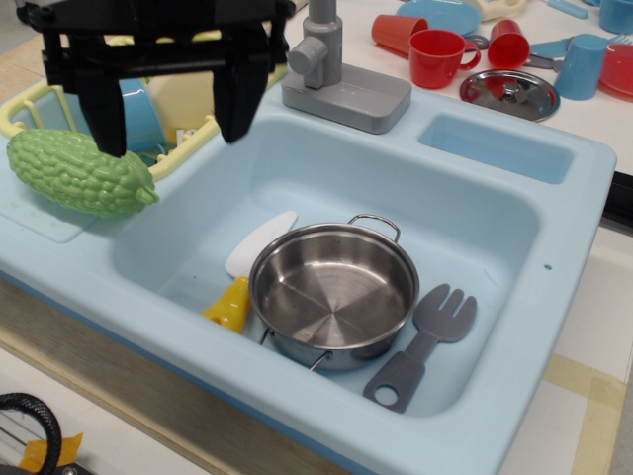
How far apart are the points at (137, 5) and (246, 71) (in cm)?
5.1
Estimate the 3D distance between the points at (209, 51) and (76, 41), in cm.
5.2
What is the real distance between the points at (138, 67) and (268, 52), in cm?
5.4
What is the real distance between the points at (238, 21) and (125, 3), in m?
0.044
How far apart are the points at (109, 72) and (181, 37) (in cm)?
3.2
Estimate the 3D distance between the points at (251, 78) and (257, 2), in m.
0.031
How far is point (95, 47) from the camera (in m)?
0.231
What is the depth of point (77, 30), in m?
0.220
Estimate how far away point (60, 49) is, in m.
0.229
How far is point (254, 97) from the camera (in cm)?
26.9
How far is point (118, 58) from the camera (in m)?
0.240
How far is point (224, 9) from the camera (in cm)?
24.2
